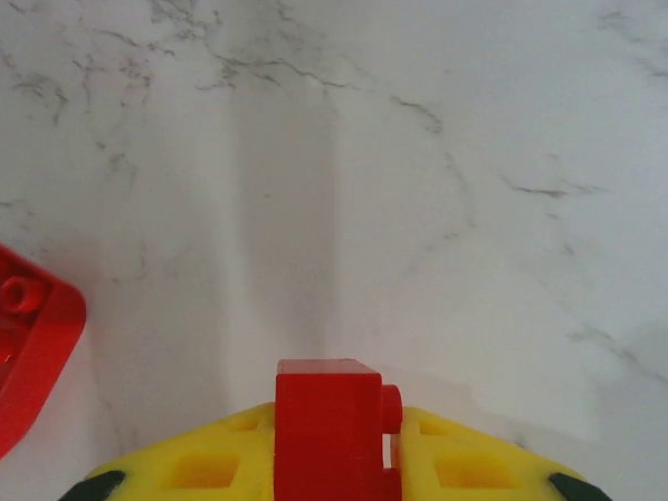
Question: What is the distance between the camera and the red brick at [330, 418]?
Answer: About 7.7 cm

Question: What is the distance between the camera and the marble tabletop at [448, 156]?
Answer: About 12.7 cm

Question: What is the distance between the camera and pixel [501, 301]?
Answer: About 11.8 cm

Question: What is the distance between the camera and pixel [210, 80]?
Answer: About 14.6 cm

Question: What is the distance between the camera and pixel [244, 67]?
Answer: About 14.4 cm

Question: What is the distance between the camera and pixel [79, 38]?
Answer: About 15.8 cm

